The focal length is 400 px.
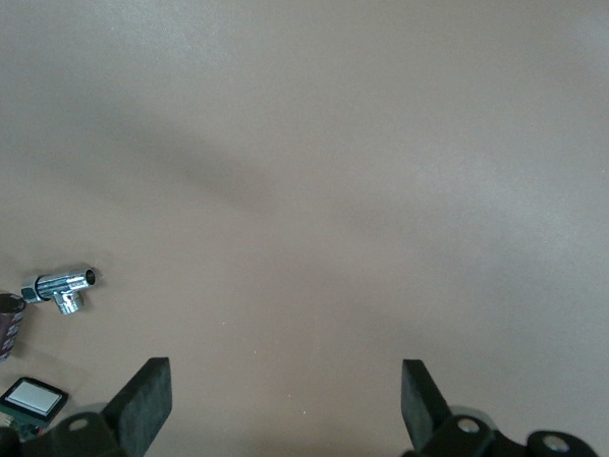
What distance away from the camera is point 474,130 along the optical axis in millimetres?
328

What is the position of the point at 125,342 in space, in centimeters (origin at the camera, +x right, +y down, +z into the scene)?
(-17.5, 11.2, 38.6)

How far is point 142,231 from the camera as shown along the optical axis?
14.05 inches

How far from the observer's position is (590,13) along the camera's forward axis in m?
0.303

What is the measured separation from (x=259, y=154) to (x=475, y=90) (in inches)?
7.31

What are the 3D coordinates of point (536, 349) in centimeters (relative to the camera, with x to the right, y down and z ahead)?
(22.7, 11.9, 37.9)

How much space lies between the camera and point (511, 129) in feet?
1.072

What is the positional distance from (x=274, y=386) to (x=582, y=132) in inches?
14.29

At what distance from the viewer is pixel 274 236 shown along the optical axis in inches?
13.99

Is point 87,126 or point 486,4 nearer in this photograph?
point 486,4

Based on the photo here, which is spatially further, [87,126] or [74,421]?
[87,126]

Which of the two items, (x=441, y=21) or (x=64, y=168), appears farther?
(x=64, y=168)

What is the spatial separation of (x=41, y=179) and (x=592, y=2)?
47.4cm

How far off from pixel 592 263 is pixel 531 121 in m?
0.146

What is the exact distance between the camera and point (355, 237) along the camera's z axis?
1.161ft

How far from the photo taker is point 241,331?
380 mm

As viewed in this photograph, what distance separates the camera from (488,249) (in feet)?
1.161
